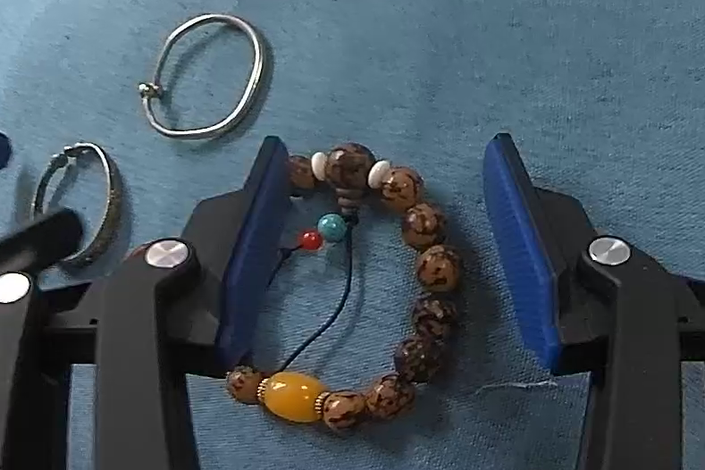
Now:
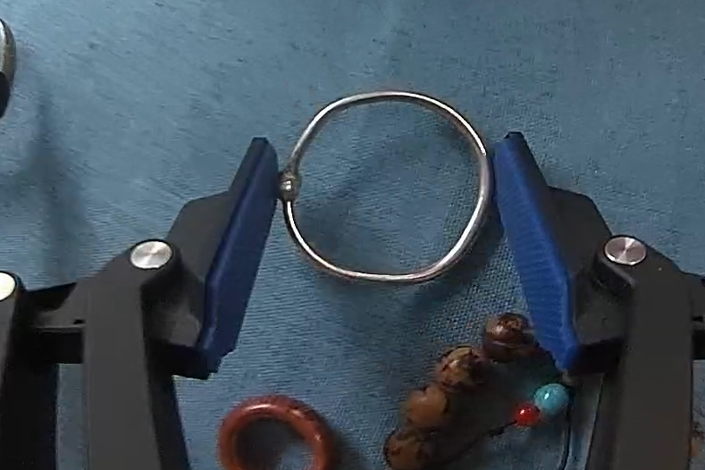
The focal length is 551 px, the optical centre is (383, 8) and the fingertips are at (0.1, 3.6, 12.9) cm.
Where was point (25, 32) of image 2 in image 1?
[24, 40]
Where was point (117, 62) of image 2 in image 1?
[81, 42]
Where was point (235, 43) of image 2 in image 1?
[149, 12]
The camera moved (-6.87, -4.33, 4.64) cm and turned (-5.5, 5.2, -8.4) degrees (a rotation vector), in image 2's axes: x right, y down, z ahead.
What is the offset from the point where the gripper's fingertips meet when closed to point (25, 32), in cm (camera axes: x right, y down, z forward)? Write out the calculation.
Match in image 1: (24, 40)
Lens distortion: too large to triangulate
Depth by eye ≈ 17.2 cm
Right of the camera ≈ -13.2 cm
Down from the camera ≈ 0.9 cm
Offset = (right, down, depth) − fingertips = (-13.2, 0.9, 17.2) − (0.1, 3.6, 12.9) = (-13.3, -2.7, 4.3) cm
Between the fingers? no
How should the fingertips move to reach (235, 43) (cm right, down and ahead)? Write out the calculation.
Match in image 1: (149, 12)
Lens distortion: too large to triangulate
Depth by eye ≈ 15.2 cm
Right of the camera = (x − centre x) × depth / focal length = (235 − 383) × 15.2 / 551 = -4.1 cm
Down from the camera = (y − centre y) × depth / focal length = (43 − 8) × 15.2 / 551 = 1.0 cm
Offset = (right, down, depth) − fingertips = (-4.1, 1.0, 15.2) − (0.1, 3.6, 12.9) = (-4.2, -2.6, 2.3) cm
Between the fingers? no
